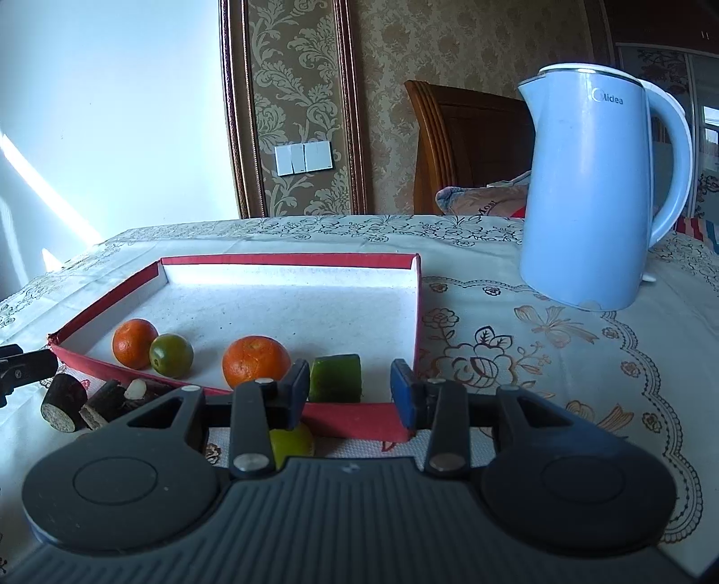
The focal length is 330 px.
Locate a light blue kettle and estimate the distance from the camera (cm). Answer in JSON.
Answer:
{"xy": [592, 192], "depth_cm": 23.5}

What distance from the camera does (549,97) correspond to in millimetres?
238

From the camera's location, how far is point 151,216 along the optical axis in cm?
86.8

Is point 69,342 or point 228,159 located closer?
point 69,342

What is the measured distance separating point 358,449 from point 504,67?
1.75 m

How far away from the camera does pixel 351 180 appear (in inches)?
41.70

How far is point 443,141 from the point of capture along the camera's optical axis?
1082 millimetres

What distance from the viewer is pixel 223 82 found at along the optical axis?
2.503ft

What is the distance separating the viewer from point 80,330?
0.26 metres

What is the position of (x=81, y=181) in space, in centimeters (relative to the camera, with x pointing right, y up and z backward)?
(-80.0, 30.6, -72.5)

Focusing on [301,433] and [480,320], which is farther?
[480,320]

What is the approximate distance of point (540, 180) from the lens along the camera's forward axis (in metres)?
0.28

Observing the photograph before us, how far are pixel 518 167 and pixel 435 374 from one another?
143.2 centimetres

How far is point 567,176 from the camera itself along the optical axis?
0.822ft

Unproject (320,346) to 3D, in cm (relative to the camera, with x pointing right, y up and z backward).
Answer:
(-2.2, -4.8, -25.2)

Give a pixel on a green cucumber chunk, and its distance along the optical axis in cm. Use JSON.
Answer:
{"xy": [336, 378], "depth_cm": 17.5}

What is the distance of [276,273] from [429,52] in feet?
4.01

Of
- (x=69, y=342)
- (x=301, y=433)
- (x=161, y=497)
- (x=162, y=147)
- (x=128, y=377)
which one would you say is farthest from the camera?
(x=162, y=147)

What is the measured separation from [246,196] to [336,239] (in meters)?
0.54
